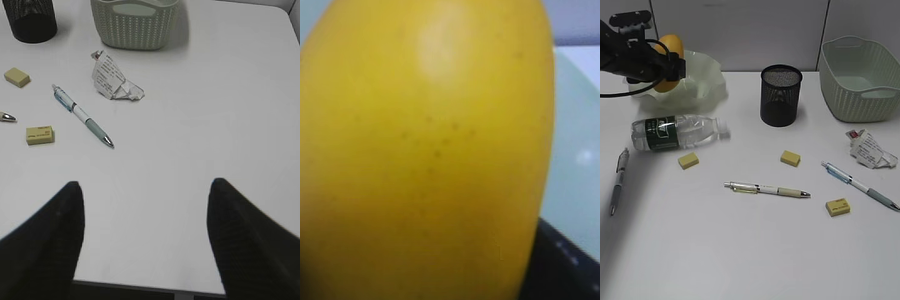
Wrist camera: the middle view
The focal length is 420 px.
horizontal and vertical fingertip correction for the mango @ (411,148): right: 0.0 inches, up: 1.7 inches
